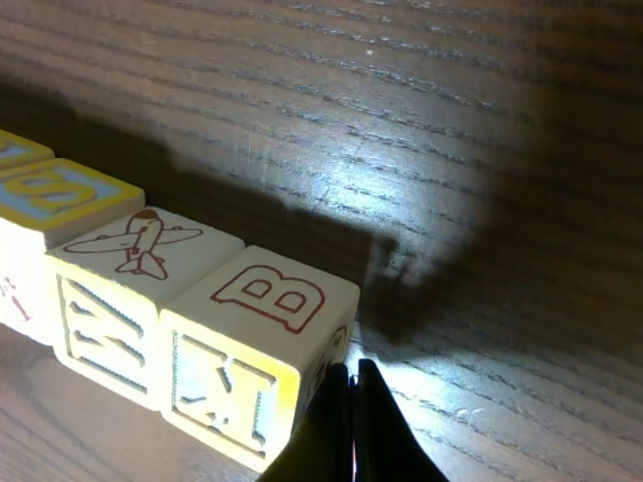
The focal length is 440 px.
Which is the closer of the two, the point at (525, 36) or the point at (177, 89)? The point at (525, 36)
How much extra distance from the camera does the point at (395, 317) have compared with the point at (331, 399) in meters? About 0.022 meters
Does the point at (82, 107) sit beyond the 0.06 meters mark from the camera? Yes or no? Yes
